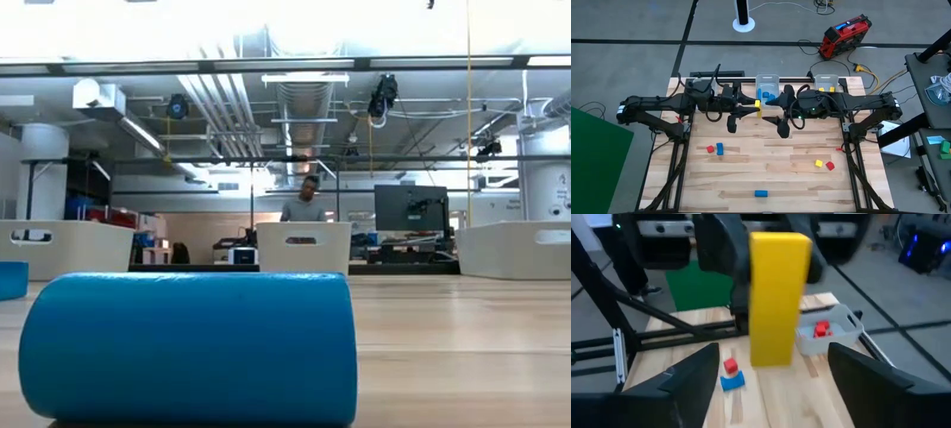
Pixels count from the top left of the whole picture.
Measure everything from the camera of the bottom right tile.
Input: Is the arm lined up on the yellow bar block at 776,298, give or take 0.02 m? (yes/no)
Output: no
